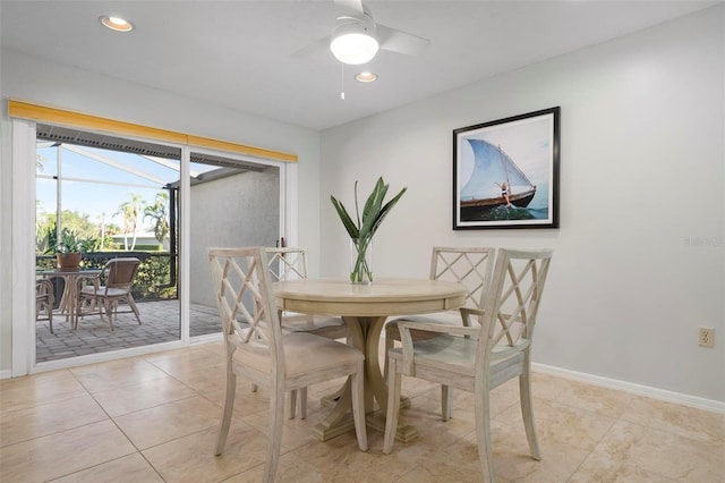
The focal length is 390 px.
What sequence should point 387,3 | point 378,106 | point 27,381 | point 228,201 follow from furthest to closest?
point 228,201 > point 378,106 > point 27,381 > point 387,3

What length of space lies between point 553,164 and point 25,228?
394cm

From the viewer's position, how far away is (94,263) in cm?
362

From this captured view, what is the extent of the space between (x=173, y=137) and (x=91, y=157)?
0.72 meters

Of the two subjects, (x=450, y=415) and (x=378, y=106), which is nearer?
(x=450, y=415)

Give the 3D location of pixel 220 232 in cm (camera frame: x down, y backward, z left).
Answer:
(-11, -514, 186)

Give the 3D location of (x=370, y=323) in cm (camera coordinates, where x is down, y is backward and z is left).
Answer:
(43, -206, -4)

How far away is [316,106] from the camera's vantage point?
4012 mm

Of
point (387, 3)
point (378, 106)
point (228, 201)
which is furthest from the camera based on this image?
point (228, 201)

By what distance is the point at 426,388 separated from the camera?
8.62 feet

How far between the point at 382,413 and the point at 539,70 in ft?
8.90

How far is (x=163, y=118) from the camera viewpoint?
11.7ft

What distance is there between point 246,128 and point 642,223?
11.9ft

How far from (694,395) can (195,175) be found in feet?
15.0

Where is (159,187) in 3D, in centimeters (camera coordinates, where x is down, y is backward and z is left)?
(-54, -391, 203)

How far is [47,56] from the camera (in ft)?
9.57

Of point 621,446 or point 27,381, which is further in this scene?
point 27,381

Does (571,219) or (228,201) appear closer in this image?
(571,219)

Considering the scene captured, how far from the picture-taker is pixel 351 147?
4520 millimetres

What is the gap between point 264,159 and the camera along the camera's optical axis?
174 inches

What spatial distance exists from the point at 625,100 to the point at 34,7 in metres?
3.73

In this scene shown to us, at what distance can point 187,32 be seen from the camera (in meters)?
2.59

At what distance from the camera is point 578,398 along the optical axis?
8.12 feet
